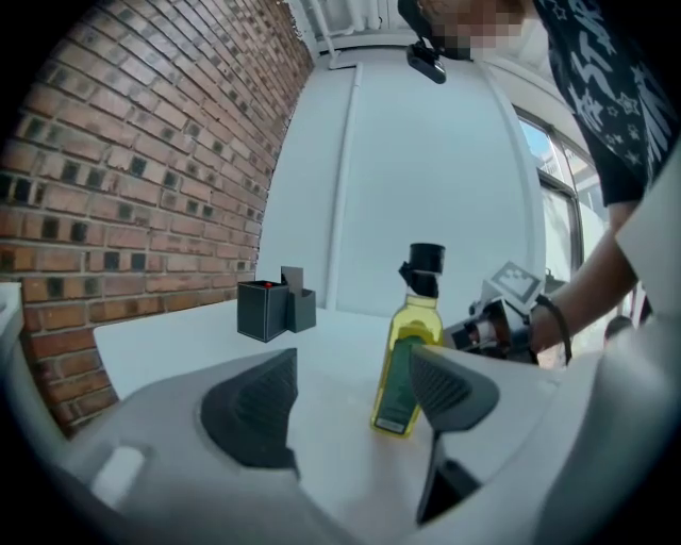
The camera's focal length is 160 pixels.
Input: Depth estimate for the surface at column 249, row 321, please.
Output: 12 inches
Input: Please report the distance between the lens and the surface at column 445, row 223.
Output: 22 inches
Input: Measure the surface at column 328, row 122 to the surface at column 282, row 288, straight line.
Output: 34 inches
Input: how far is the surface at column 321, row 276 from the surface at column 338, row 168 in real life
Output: 19 inches
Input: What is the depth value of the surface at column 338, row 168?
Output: 25 inches
